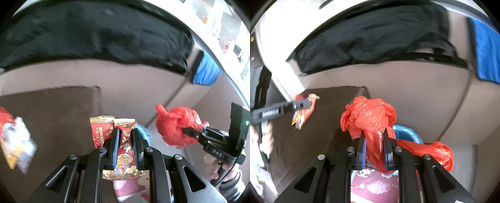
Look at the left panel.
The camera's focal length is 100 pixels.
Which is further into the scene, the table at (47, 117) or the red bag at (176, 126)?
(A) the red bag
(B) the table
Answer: B
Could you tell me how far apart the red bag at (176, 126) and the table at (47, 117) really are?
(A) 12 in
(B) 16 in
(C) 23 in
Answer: A
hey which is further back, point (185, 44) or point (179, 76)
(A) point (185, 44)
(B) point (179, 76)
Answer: B
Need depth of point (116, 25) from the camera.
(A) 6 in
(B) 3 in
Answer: A
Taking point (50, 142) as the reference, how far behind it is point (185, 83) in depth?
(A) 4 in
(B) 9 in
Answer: B
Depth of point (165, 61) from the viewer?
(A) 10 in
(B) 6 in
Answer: A
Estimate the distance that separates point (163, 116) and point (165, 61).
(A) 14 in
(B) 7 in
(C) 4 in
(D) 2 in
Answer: B
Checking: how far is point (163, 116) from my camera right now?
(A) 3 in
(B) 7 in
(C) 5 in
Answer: B
